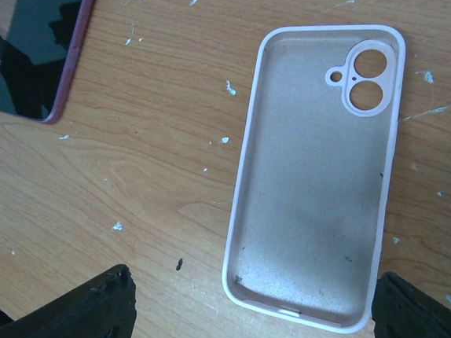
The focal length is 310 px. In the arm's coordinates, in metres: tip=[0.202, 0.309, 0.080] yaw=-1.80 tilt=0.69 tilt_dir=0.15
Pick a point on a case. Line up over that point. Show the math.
Case: pixel (302, 249)
Spot straight below the gripper: (295, 257)
Offset right in the picture ≈ 0.004 m
Offset up in the picture ≈ 0.004 m
Picture right, in the arm's axes = (cos(yaw), sin(yaw)) = (cos(-1.80), sin(-1.80)) = (-0.227, -0.974)
Picture up, in the arm's axes = (-sin(yaw), cos(yaw)) = (0.974, -0.227)
Move = offset right × picture right + offset up × picture up = 0.004 × (-0.227, -0.974) + 0.004 × (0.974, -0.227) = (0.003, -0.005) m
New position = tip + move = (0.202, 0.309) + (0.003, -0.005) = (0.205, 0.304) m
Length of the move = √(0.003² + (-0.005)²) = 0.006 m
Lined up before moving (within 0.02 m)? 0.006 < 0.02, so yes
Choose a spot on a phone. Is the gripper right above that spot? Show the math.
Phone: pixel (44, 23)
Spot straight below the gripper: (295, 257)
Offset right in the picture ≈ -0.187 m
Offset up in the picture ≈ 0.171 m
Picture right, in the arm's axes = (cos(yaw), sin(yaw)) = (cos(-1.80), sin(-1.80)) = (-0.227, -0.974)
Picture up, in the arm's axes = (-sin(yaw), cos(yaw)) = (0.974, -0.227)
Move = offset right × picture right + offset up × picture up = -0.187 × (-0.227, -0.974) + 0.171 × (0.974, -0.227) = (0.209, 0.143) m
New position = tip + move = (0.202, 0.309) + (0.209, 0.143) = (0.411, 0.452) m
Length of the move = √(0.209² + 0.143²) = 0.253 m
Lined up (within 0.02 m)? 0.253 ≥ 0.02, so no
